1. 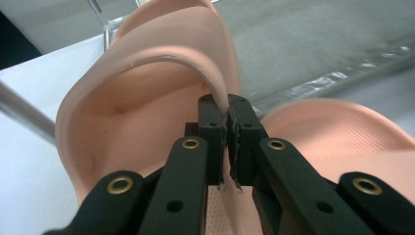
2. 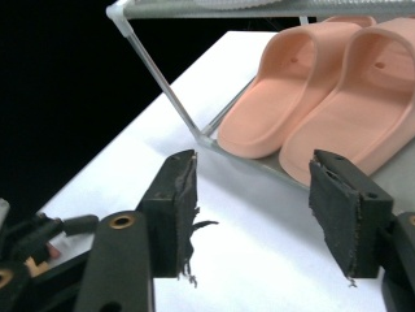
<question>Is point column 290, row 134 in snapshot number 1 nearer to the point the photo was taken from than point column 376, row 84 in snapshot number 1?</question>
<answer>yes</answer>
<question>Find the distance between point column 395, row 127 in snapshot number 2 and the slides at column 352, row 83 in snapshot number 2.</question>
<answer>~3 in</answer>
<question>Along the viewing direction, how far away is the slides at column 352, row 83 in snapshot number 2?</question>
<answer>~11 in</answer>
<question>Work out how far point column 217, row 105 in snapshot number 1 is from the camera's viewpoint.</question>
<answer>~4 in</answer>
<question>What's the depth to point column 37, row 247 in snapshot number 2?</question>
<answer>~13 in</answer>
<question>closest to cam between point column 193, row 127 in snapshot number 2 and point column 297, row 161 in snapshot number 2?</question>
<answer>point column 297, row 161 in snapshot number 2</answer>
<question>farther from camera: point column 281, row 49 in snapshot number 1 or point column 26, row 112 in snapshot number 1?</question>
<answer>point column 281, row 49 in snapshot number 1</answer>
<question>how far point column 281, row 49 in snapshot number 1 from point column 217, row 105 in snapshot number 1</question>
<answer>~6 in</answer>
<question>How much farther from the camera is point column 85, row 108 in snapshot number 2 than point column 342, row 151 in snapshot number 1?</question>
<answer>33 in</answer>
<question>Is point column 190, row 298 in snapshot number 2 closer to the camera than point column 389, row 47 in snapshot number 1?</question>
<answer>no</answer>
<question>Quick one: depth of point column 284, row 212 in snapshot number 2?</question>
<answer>~11 in</answer>
